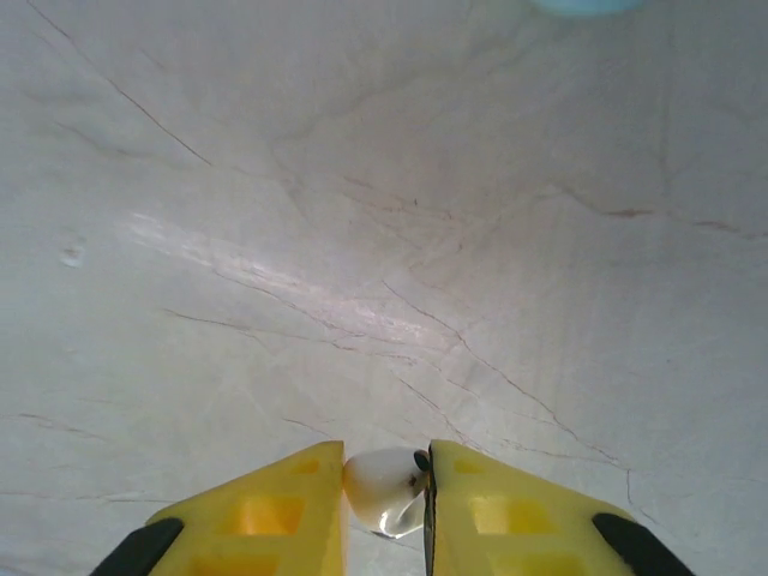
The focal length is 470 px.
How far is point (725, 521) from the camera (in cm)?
16.2
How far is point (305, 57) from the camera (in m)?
0.115
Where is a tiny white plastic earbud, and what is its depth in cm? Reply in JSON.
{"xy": [385, 480], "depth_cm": 8.9}
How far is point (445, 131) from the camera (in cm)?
11.9
